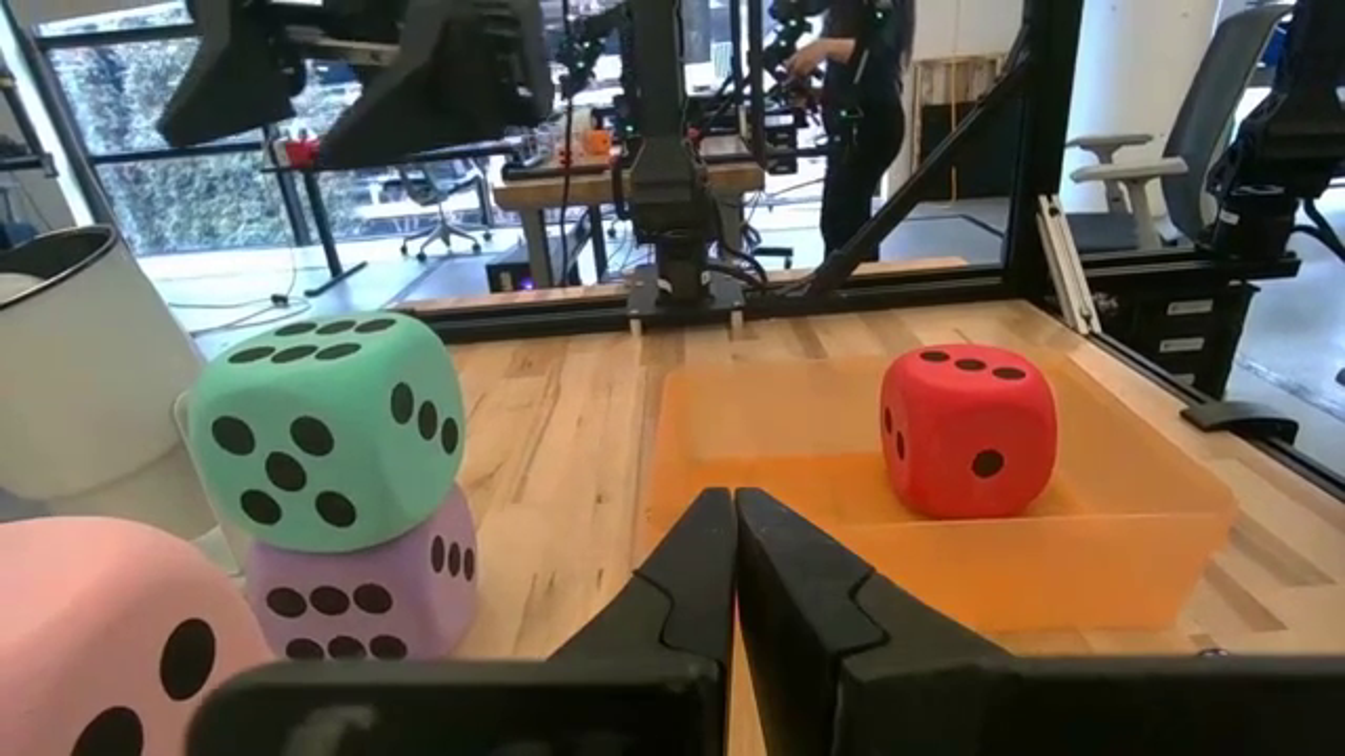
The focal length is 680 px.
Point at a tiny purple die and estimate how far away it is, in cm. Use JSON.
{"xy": [375, 601], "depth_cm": 29.6}
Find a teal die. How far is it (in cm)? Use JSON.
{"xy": [324, 412], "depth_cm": 24.8}
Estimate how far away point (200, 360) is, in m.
0.371
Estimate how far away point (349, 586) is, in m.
0.293
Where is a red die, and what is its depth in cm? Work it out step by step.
Position in the image: (963, 402)
Endpoints: (881, 431), (1056, 431)
Apparent span = 1056 − 881 = 175 px
Actual span ≈ 9.4 cm
Distance from the camera = focal length × actual span / apparent span = 680 × 9.4 / 175 = 36.5 cm
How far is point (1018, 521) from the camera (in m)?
0.286
